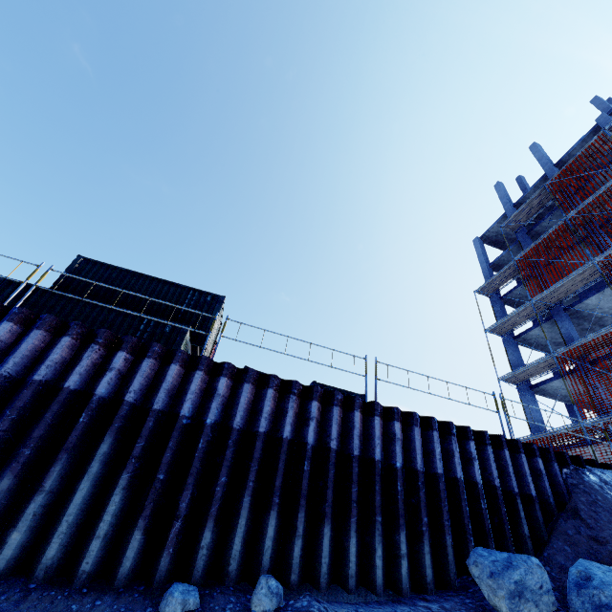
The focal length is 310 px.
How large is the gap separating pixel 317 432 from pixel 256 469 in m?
1.46

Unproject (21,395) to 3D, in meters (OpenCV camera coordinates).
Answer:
(-4.71, 1.48, 5.07)

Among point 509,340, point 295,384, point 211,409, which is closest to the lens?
point 211,409

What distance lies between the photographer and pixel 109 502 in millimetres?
4676

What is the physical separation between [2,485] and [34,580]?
1369 millimetres

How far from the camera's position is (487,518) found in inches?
251

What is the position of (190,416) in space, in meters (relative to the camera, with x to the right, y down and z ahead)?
(-2.17, 2.08, 5.77)

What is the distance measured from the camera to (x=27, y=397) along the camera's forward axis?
5078 mm

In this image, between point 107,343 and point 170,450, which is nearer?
point 170,450

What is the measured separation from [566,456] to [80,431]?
11.1m

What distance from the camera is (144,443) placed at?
5.25 metres

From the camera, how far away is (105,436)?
5113 mm

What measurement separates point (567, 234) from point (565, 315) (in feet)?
17.0

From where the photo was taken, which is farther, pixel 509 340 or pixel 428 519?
pixel 509 340

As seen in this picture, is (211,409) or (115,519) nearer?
(115,519)

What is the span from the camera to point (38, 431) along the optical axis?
488 centimetres

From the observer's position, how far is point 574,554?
19.5ft

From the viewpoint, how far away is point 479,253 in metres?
29.6

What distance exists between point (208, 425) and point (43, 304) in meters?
7.89

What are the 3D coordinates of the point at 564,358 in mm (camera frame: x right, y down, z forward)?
(14502, 2922, 17156)

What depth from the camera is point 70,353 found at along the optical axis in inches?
226

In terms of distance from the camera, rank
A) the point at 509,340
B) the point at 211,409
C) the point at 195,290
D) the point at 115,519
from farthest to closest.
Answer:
the point at 509,340 → the point at 195,290 → the point at 211,409 → the point at 115,519

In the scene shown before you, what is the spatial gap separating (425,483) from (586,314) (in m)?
21.2
